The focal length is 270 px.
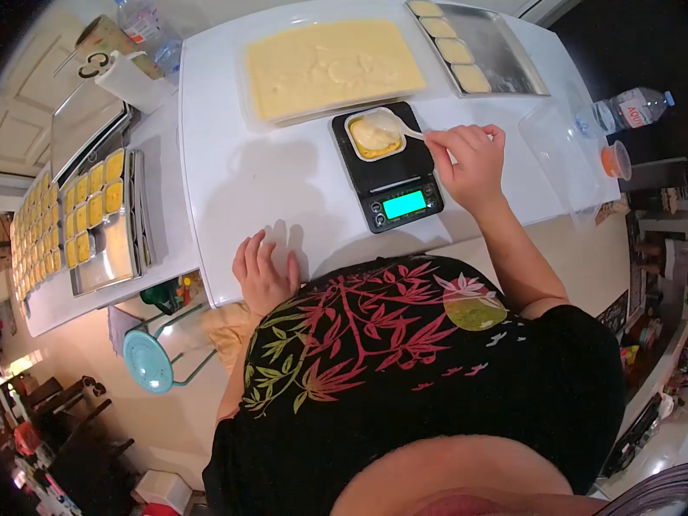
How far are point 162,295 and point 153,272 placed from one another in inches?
20.87

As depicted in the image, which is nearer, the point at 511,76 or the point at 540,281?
the point at 540,281

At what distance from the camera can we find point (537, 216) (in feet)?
1.480

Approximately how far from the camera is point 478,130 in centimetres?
25.0

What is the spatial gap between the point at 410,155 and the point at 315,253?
218 millimetres

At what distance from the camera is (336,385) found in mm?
189

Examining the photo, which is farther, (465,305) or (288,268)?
(288,268)

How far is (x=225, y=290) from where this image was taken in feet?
1.345

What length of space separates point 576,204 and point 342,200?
0.534m

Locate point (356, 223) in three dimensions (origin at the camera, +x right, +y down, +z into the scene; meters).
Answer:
(0.020, -0.054, 0.410)

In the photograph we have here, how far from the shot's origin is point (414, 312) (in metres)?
0.219

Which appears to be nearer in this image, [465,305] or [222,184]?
[465,305]

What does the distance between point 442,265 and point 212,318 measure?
1.217 meters

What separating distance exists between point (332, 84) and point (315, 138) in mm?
94

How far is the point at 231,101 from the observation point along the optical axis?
0.380 metres

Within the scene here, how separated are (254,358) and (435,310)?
0.180 m

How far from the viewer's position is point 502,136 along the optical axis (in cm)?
25.6

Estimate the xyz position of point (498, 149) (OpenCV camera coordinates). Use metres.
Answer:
(0.180, -0.131, 0.255)

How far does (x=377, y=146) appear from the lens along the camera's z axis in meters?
0.345

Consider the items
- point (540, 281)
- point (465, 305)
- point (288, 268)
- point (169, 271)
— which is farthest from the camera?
point (169, 271)

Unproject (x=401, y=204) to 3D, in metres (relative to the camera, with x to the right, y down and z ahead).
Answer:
(0.087, -0.082, 0.394)

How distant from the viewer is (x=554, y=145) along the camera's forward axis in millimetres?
413

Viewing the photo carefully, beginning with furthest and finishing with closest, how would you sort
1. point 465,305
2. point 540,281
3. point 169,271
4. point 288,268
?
point 169,271, point 288,268, point 540,281, point 465,305
